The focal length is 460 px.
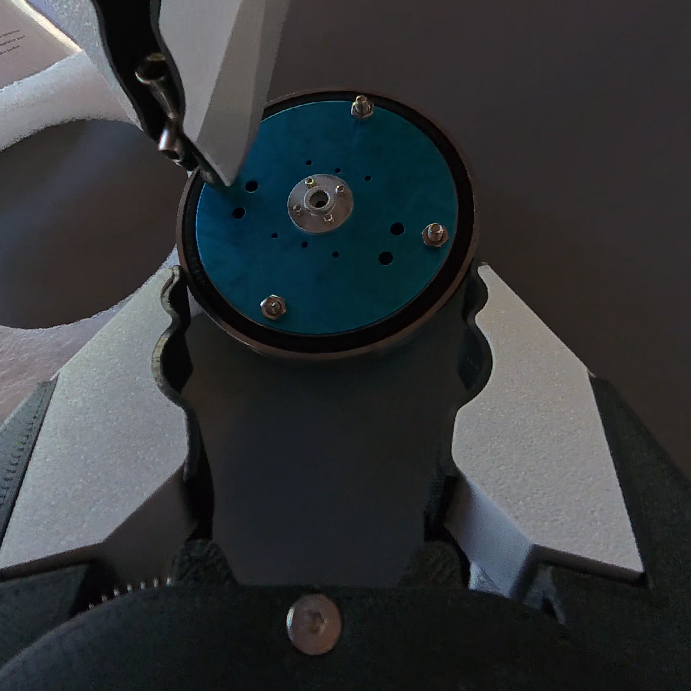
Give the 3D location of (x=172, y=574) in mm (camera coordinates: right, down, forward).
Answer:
(-28, 36, 75)

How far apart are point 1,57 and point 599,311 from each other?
26.2 centimetres

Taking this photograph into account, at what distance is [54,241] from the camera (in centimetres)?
17.0

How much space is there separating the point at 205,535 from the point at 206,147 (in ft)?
0.37

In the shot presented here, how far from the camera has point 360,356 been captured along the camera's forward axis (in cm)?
12.9

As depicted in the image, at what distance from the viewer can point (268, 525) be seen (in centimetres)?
14.2

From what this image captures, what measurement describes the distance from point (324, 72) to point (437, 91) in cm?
4.7

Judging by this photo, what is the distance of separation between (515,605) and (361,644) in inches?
0.70

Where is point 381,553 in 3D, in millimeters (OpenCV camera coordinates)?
(9, 58, 137)

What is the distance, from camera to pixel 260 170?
0.458ft

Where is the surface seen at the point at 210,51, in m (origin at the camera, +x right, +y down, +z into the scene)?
(-0.028, -0.061, 0.088)

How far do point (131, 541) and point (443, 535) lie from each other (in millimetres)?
94

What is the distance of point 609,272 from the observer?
0.491 feet

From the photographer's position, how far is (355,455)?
0.472 ft

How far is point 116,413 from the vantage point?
8.1 cm

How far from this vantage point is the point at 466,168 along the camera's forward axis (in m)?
0.13

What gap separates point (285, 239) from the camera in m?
0.13
